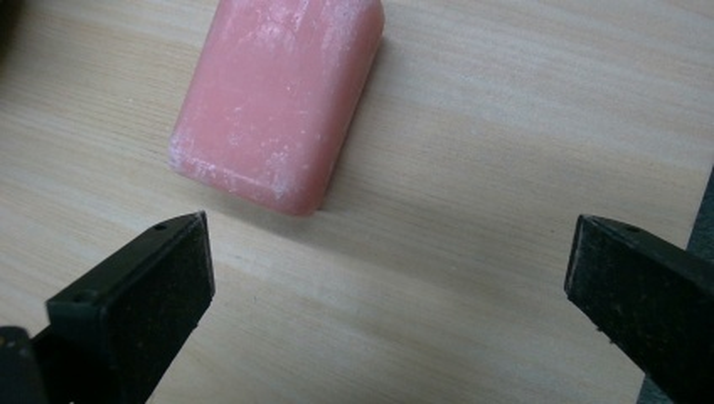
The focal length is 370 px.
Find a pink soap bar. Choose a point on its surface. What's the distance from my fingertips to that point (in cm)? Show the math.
Where the fingertips would meet: pixel (385, 223), depth ≈ 11.2 cm
Pink soap bar: pixel (283, 66), depth ≈ 11.3 cm
Forward = object depth − fingertip depth = 11.3 − 11.2 = 0.1 cm
Right of the fingertips ≈ -3.1 cm
Down from the fingertips ≈ -4.8 cm
Straight-line distance = √(forward² + right² + down²) = √(0.1² + (-3.1)² + (-4.8)²) = 5.7 cm
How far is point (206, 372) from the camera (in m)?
0.147
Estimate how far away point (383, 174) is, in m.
0.136
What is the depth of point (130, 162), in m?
0.156
